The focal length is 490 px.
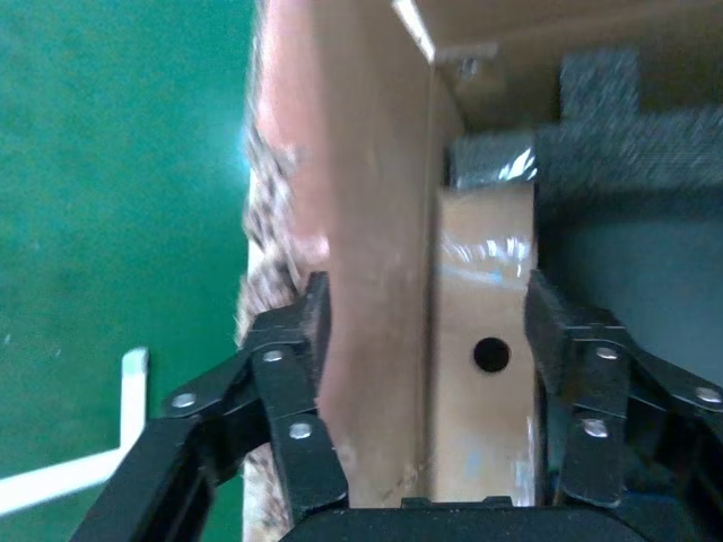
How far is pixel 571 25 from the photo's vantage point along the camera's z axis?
0.921ft

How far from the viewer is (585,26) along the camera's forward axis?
0.280 m

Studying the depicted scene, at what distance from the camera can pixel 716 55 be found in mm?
288

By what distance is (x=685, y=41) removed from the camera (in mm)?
279

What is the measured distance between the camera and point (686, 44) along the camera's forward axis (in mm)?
282

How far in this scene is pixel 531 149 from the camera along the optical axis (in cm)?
28.9

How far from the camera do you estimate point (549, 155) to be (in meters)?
0.284
